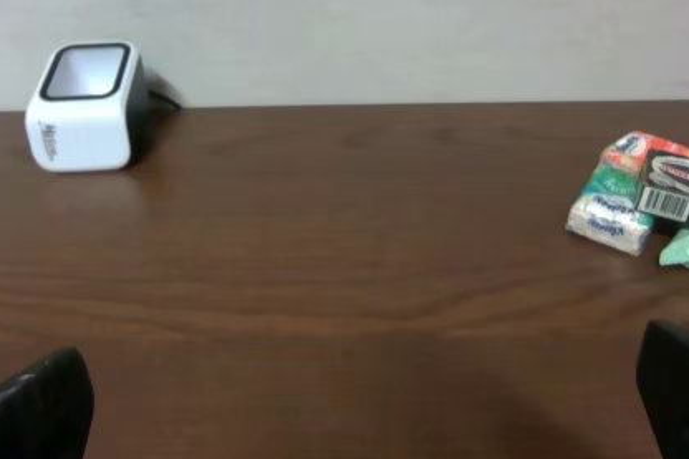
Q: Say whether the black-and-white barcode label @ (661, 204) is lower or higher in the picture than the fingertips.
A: Higher
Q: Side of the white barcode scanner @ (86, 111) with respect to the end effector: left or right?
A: left
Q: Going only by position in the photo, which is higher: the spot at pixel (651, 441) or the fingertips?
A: The fingertips
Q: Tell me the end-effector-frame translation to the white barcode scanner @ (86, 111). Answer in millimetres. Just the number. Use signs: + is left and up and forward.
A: 230, -62, 375
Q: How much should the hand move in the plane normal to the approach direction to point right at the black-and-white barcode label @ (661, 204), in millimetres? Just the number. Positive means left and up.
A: -214, -93
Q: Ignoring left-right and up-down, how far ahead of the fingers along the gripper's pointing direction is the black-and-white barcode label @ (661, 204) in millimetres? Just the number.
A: 260
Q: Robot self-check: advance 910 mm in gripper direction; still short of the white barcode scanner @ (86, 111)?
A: No
